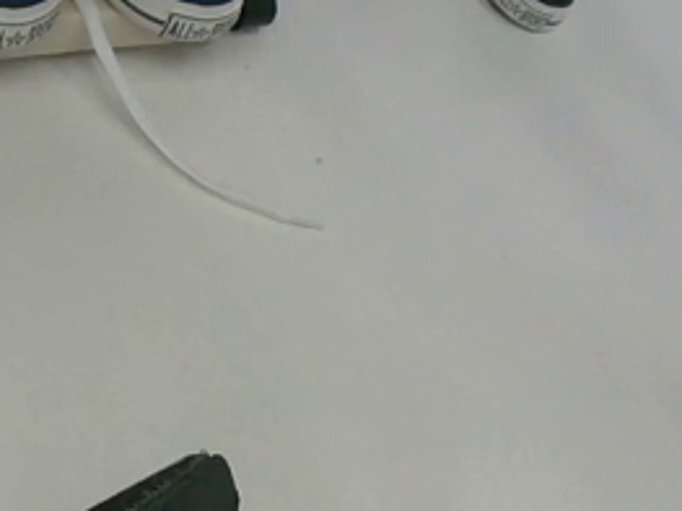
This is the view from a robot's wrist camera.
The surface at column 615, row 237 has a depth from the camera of 59 centimetres.
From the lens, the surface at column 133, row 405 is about 41 centimetres away.
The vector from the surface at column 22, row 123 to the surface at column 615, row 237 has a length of 33 centimetres.
